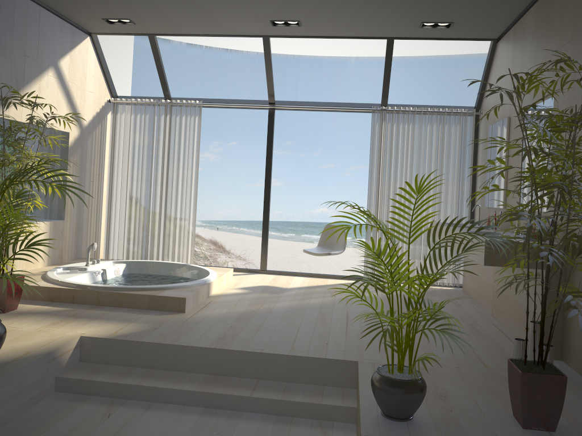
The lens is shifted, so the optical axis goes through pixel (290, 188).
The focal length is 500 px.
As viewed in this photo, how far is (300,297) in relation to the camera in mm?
4953

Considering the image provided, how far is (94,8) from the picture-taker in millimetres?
5015

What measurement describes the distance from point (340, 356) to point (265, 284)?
2419 millimetres

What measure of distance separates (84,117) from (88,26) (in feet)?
3.33

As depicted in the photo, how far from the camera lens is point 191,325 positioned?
3756 mm

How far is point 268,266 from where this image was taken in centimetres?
1644

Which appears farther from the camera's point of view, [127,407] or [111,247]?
[111,247]

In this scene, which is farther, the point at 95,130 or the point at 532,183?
the point at 95,130

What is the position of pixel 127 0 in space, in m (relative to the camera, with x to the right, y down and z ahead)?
(-1.54, -1.77, 4.75)

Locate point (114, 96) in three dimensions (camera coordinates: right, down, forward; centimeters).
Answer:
(-226, -118, 645)

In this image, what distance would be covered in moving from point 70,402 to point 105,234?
3657 mm

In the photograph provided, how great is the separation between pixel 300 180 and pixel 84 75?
436 inches

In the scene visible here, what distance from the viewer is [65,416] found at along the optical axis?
2.76 m

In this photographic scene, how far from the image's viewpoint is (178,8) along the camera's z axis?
4893 millimetres

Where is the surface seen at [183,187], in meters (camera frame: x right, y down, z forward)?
(-1.34, 0.00, 6.24)

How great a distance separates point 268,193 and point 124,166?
1862 mm

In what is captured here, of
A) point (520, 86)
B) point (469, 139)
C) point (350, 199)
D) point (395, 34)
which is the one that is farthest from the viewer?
point (350, 199)

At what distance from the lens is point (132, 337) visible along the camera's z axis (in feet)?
11.1

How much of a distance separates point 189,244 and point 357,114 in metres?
11.1

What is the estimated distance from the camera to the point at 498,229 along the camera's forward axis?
4.69 meters

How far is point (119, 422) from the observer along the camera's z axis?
2730 mm

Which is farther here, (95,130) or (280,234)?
(280,234)

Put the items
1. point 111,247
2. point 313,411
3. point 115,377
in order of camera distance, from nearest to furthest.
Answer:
point 313,411, point 115,377, point 111,247
